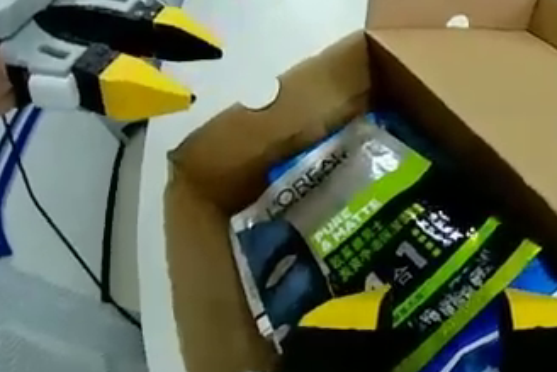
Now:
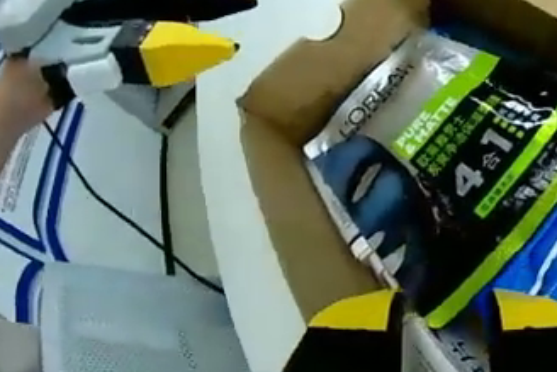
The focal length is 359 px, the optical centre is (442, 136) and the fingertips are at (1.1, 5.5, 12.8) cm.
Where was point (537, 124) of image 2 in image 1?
[455, 244]
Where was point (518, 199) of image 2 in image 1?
[423, 322]
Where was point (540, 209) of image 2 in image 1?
[442, 336]
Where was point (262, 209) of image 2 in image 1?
[170, 275]
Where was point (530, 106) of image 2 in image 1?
[452, 223]
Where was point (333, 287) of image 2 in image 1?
[232, 365]
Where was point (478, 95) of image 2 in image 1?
[402, 201]
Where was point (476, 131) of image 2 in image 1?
[392, 241]
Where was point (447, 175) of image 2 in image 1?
[357, 282]
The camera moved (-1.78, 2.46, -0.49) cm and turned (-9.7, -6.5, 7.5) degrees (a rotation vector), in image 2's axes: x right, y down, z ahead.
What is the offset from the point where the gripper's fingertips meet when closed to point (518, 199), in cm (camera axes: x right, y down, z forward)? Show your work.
In image 1: (423, 322)
Lens distortion: too large to triangulate
Estimated depth ≈ 14.2 cm
Right of the camera = (x − centre x) × depth / focal length = (518 − 442) × 14.2 / 359 = 3.0 cm
Down from the camera = (y − centre y) × depth / focal length = (199 − 136) × 14.2 / 359 = 2.5 cm
Offset = (right, down, depth) − fingertips = (3.0, 2.5, 14.2) − (1.1, 5.5, 12.8) = (1.9, -3.0, 1.4) cm
Between the fingers? no
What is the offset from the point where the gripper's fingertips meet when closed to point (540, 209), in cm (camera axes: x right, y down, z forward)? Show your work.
In image 1: (442, 336)
Lens distortion: too large to triangulate
Estimated depth ≈ 13.4 cm
Right of the camera ≈ 3.8 cm
Down from the camera ≈ 2.9 cm
Offset = (right, down, depth) − fingertips = (3.8, 2.9, 13.4) − (1.1, 5.5, 12.8) = (2.7, -2.6, 0.6) cm
Between the fingers? no
